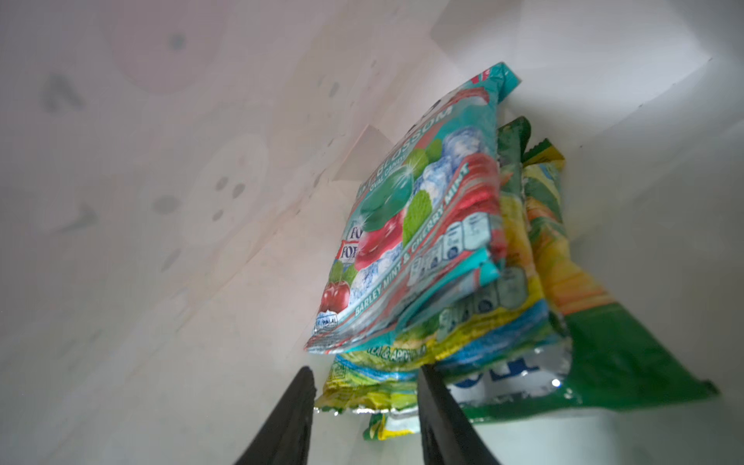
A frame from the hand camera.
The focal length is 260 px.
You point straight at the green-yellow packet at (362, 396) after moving 0 mm to the left and 37 mm down.
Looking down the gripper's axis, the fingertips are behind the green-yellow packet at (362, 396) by 18 mm.
